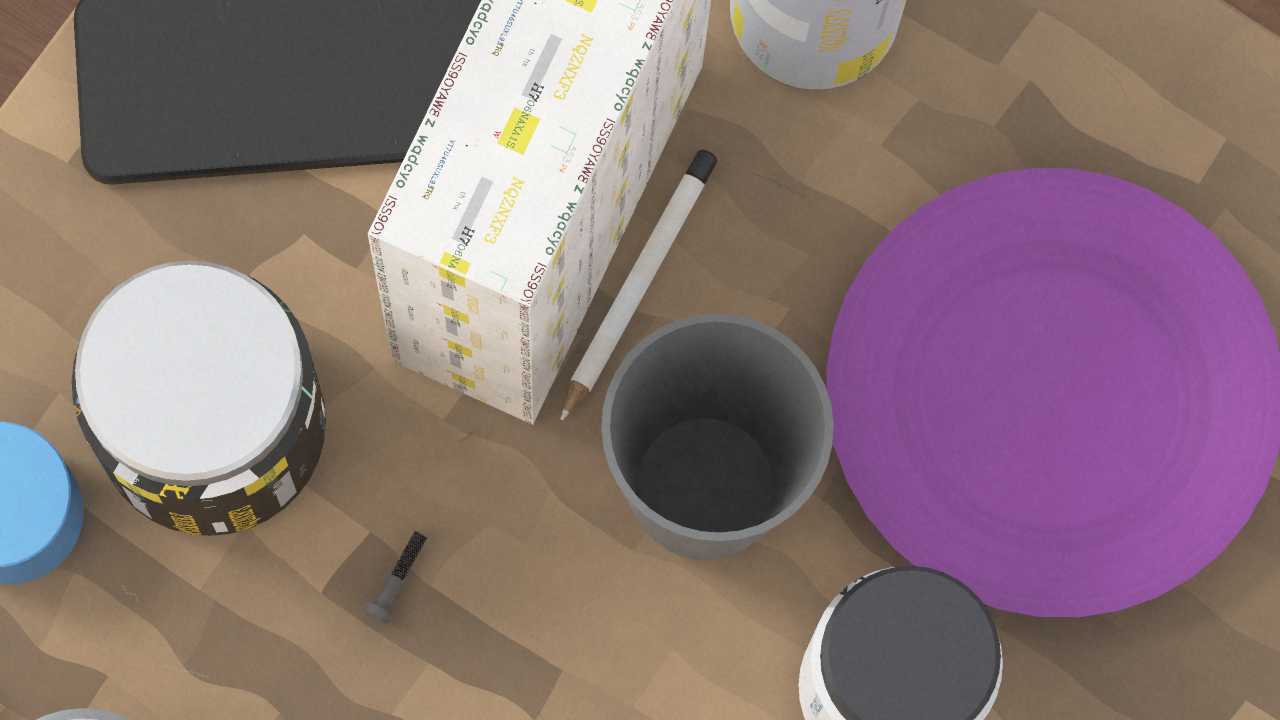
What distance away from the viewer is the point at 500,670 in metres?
1.427

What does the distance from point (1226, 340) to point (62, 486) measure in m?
0.439

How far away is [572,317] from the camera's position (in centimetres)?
141.2

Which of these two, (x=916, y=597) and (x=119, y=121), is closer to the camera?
(x=916, y=597)

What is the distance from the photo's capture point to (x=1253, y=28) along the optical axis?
1487 mm

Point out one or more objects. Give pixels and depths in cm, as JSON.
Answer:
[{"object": "bolt", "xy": [395, 581], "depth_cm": 142.4}, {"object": "jar", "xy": [199, 397], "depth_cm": 134.3}]

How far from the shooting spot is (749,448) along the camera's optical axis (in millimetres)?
1443

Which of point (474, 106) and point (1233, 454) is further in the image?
point (1233, 454)

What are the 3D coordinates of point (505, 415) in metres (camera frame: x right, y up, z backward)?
(-0.051, -0.021, -1.448)

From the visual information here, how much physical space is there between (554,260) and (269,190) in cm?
23.1

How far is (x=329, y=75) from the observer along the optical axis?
146.6 centimetres

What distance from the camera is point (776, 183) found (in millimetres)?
1470

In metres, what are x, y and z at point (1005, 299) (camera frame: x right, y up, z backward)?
(0.139, 0.023, -1.458)

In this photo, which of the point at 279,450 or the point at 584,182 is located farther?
the point at 279,450

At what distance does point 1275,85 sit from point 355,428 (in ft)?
1.246

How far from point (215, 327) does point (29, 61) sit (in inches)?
31.51

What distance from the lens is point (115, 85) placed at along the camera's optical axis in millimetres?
1463

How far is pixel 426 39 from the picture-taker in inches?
57.88
